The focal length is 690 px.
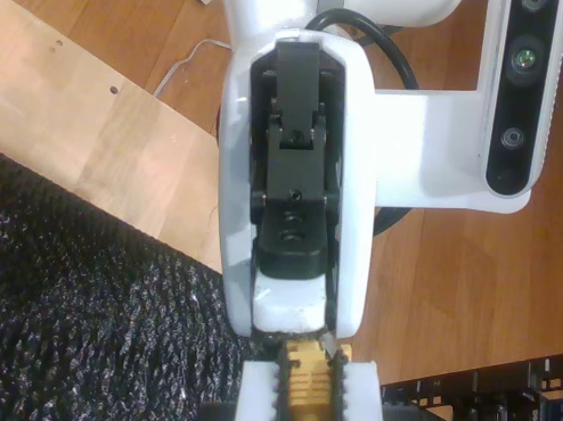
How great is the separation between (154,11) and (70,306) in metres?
1.364

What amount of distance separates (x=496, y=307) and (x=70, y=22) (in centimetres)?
153.2

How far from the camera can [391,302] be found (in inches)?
75.97

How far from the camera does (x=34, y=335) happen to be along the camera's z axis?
471 mm

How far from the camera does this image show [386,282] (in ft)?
6.361

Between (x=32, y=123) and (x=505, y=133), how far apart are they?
0.484 meters

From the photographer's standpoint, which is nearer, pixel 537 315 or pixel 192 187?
pixel 192 187

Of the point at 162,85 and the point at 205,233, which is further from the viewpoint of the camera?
the point at 162,85

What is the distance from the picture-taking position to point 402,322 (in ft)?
6.344

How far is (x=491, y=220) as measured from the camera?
2.367 metres

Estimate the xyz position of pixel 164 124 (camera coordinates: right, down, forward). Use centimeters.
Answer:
(-11.7, -8.6, 70.7)

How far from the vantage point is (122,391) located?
500 mm

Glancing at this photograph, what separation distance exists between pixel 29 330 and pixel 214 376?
0.149m

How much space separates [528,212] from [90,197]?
219.2 cm

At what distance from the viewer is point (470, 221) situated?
228.4 cm

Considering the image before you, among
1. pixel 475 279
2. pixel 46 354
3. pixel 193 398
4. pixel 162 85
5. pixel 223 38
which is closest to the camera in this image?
pixel 46 354

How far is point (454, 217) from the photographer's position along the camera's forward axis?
7.319 feet

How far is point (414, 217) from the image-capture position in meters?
2.099

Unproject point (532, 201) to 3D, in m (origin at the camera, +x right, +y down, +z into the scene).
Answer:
(0.943, -0.032, 2.576)

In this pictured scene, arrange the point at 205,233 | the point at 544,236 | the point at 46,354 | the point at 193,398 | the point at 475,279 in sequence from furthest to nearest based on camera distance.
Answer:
the point at 544,236 > the point at 475,279 > the point at 205,233 > the point at 193,398 > the point at 46,354

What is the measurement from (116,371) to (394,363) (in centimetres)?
146.2

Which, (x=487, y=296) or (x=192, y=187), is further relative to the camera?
(x=487, y=296)

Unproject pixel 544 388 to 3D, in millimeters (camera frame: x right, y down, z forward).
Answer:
(207, 141, 538)
